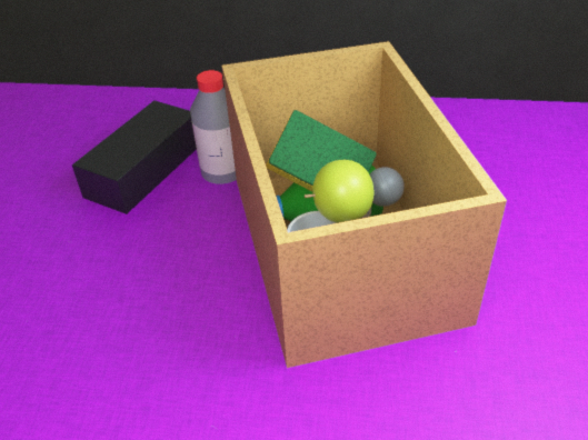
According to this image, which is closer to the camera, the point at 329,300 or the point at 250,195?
the point at 329,300

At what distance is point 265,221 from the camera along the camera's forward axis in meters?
0.574

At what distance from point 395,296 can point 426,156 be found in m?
0.168

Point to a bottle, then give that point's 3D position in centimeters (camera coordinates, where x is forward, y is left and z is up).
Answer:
[212,129], at (78.5, 9.9, 11.1)

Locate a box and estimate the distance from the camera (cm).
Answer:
[136, 157], 80.0 cm

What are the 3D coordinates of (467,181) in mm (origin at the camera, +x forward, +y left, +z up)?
(586, -159, 35)

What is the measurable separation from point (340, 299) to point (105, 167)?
14.57 inches

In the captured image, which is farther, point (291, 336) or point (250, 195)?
point (250, 195)

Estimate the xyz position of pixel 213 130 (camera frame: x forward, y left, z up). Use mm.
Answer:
(786, 98, 109)

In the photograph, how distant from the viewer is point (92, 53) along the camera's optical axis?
1385mm

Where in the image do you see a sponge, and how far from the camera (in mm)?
[312, 150], 706 mm

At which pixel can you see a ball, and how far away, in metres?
(386, 186), 0.677 metres

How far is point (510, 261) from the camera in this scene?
0.720 metres

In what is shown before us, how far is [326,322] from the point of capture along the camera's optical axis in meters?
0.595

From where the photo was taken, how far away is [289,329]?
0.589 m

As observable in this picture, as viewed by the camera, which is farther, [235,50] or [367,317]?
[235,50]

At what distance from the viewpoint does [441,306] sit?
62.0 centimetres

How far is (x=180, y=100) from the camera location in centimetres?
99.7

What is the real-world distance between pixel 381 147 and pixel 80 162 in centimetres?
37.8

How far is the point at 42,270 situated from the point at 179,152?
23.5 centimetres

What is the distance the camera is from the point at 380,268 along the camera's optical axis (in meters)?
0.562
